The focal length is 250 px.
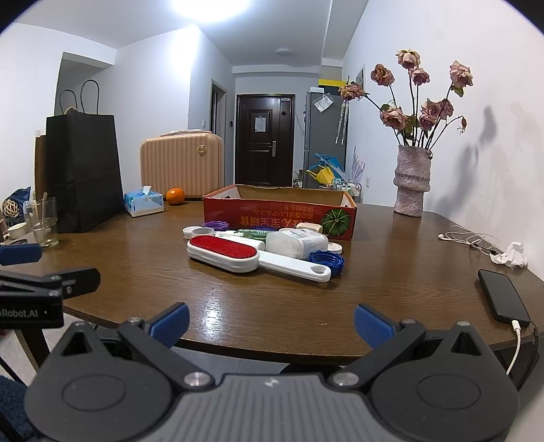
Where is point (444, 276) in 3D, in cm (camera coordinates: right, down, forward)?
(29.7, 5.3, 36.4)

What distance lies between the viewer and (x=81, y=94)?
2.52 m

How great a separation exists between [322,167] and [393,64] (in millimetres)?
1733

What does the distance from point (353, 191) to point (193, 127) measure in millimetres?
2154

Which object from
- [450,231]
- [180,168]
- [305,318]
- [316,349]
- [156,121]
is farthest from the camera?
[156,121]

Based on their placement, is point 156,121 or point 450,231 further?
point 156,121

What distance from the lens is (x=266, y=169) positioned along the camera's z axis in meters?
4.94

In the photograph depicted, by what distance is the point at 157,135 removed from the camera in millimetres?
2767

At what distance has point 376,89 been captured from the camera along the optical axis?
1.67 m

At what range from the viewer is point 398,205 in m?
0.81

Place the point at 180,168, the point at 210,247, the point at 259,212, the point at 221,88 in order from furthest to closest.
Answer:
the point at 221,88 → the point at 180,168 → the point at 259,212 → the point at 210,247

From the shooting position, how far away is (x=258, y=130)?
4673 millimetres

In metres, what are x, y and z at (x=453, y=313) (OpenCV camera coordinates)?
(0.237, 0.089, 0.262)

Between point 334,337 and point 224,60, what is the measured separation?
480.3 centimetres

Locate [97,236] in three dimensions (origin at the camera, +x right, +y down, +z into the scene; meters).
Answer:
(-0.413, -0.022, 0.492)

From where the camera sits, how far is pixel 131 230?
53.9 centimetres

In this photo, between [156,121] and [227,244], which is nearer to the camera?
[227,244]

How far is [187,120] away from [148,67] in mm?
1084

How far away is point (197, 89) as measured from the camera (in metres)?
2.80

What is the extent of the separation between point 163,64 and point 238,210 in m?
3.25

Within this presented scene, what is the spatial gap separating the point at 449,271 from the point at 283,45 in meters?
4.18

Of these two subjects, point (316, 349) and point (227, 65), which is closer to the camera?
point (316, 349)

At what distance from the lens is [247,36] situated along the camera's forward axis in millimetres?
2736
